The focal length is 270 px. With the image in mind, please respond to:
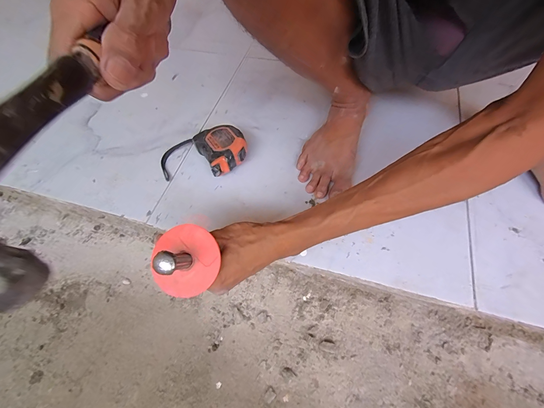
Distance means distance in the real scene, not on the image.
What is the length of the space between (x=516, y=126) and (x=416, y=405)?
34.8cm

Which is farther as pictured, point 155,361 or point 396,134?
point 396,134

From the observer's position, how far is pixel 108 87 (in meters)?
0.195

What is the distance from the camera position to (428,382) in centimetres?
36.8

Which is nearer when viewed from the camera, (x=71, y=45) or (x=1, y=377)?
(x=71, y=45)

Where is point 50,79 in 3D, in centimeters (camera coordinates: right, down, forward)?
(-11.6, -6.5, 14.3)

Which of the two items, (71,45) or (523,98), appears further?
(523,98)

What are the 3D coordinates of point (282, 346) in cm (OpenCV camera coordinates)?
(1.5, 20.8, 39.9)

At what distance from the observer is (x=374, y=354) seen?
15.32 inches

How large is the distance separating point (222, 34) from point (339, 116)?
1.376ft

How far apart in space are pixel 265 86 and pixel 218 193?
0.977 ft

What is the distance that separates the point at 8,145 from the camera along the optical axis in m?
0.117

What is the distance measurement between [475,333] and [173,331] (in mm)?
443

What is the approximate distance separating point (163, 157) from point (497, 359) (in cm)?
62.2

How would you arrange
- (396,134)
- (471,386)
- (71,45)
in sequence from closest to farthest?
(71,45) → (471,386) → (396,134)

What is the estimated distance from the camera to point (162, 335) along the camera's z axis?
1.358 ft

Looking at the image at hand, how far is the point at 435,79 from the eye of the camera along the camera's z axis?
0.368m

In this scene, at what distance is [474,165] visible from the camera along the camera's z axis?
0.259m

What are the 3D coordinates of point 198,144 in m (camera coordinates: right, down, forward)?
(-0.130, -0.106, 0.486)

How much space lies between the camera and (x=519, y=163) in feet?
0.832

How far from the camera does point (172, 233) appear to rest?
0.306 metres

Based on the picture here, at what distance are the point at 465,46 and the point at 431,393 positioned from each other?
1.415ft

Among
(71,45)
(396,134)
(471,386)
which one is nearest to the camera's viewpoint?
(71,45)
